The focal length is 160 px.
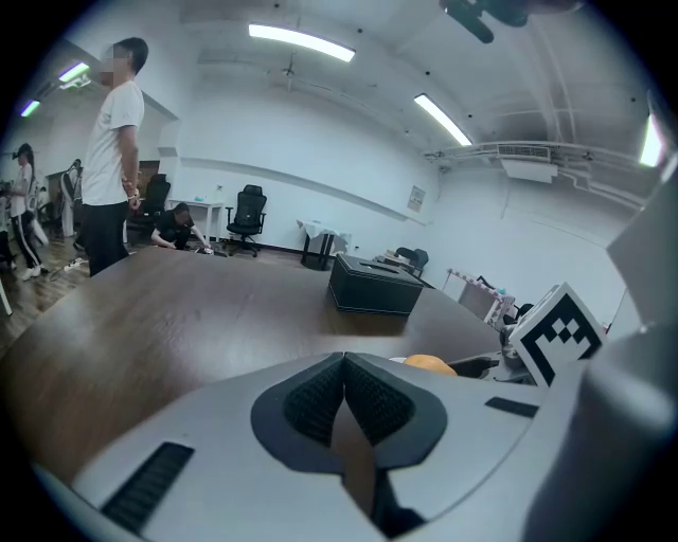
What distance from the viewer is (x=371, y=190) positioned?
338.2 cm

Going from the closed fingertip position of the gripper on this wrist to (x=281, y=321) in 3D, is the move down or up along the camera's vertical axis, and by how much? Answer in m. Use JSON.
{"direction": "down", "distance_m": 0.040}

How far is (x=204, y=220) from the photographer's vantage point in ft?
8.31

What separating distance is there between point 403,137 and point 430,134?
662mm

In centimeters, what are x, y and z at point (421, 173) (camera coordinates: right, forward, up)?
(205.2, 352.7, 258.2)

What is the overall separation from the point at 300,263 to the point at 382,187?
254.9 centimetres

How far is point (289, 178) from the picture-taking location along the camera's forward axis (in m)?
2.82

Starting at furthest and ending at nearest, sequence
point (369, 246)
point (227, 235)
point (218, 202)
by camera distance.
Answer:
1. point (369, 246)
2. point (227, 235)
3. point (218, 202)

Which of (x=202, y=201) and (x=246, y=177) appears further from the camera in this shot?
(x=246, y=177)

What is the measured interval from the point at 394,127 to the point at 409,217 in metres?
2.22

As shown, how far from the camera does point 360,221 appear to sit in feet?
12.05

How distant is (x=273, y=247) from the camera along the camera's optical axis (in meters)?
3.27

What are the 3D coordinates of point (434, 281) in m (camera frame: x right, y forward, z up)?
(2.417, 3.835, -0.228)

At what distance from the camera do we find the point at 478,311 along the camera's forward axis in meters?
2.74

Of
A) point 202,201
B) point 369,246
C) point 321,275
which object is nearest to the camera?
point 321,275

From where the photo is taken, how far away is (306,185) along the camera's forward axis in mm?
2985

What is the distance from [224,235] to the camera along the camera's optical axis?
9.220 feet

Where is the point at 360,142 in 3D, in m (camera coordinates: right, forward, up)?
(0.399, 2.852, 2.771)

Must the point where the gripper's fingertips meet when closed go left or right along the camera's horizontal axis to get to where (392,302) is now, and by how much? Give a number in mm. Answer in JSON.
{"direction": "right", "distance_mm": 121}

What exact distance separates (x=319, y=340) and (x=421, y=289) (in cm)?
29.6

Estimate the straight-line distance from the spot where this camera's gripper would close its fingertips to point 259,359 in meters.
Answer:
0.17

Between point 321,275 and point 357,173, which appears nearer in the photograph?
point 321,275

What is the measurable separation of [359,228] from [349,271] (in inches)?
140.40

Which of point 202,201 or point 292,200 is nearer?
point 202,201

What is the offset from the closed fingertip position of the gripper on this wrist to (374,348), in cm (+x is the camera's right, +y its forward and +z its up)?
(5.3, 17.2, -9.1)

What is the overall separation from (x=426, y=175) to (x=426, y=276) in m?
2.75

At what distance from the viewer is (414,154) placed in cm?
326.9
